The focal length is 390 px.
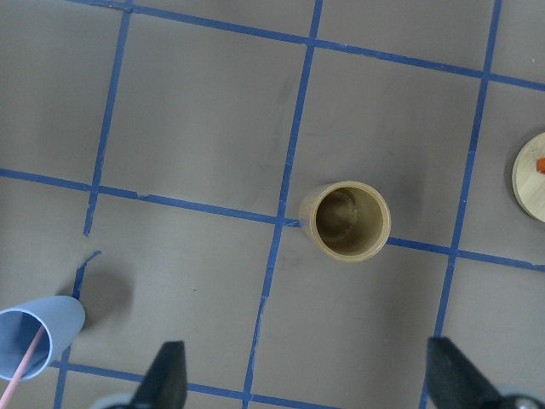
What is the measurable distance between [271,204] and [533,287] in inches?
14.93

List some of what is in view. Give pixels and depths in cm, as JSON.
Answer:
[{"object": "cup", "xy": [65, 319], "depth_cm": 45.8}]

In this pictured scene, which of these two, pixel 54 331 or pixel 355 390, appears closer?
pixel 54 331

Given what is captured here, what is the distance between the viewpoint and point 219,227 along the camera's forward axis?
524 millimetres

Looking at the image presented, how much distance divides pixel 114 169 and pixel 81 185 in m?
0.05

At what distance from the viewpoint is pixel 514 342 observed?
1.774ft

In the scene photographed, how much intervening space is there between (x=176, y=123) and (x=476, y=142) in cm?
40.3

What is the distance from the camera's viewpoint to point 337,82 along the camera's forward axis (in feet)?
1.72

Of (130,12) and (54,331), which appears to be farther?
(130,12)

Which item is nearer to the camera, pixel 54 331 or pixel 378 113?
pixel 54 331

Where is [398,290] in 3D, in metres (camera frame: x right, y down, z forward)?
(0.165, 0.121, 0.534)

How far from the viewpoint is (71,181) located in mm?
518

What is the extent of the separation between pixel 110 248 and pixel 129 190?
0.266 feet

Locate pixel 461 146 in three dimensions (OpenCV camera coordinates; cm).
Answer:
(24.8, -7.4, 53.1)

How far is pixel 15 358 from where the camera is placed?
1.471 ft

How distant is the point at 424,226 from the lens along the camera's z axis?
0.53m

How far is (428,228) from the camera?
0.53 meters

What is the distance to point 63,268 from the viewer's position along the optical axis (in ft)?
1.71
